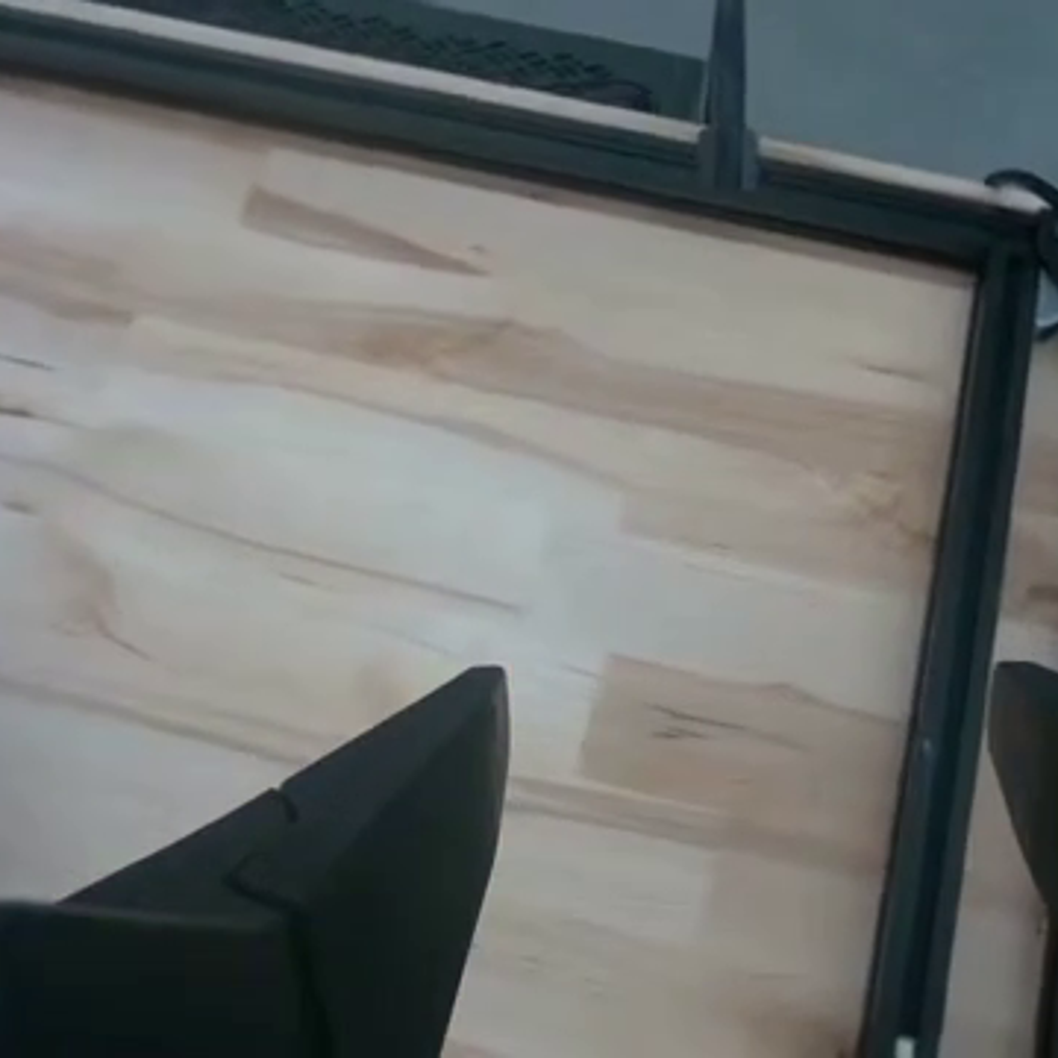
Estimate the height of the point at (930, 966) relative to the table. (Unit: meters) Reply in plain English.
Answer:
Measured up from the table, the point at (930, 966) is at 0.015 m.
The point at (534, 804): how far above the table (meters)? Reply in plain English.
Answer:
Measured up from the table, the point at (534, 804) is at 0.000 m.
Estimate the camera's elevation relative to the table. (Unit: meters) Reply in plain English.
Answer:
The lens's height over the table is 0.332 m.
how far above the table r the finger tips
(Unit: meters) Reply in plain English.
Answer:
To bring its tips level with the table, the hand must descend 0.222 m.
